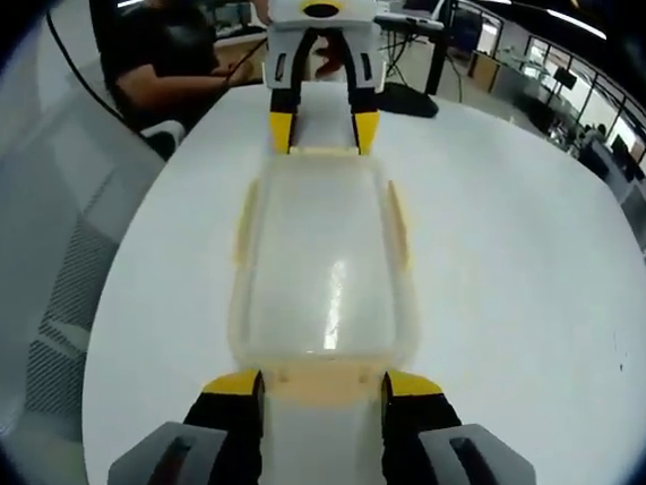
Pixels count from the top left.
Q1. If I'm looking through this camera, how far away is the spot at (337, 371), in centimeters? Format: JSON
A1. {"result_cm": 11.1}

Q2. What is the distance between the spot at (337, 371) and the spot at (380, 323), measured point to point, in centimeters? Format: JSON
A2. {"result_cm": 4.1}

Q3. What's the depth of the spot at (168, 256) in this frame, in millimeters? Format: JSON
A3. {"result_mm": 160}

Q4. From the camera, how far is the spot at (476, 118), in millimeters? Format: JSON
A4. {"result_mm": 334}

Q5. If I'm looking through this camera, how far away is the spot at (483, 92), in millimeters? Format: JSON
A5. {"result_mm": 2948}

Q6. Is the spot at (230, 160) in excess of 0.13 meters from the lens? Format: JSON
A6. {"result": true}

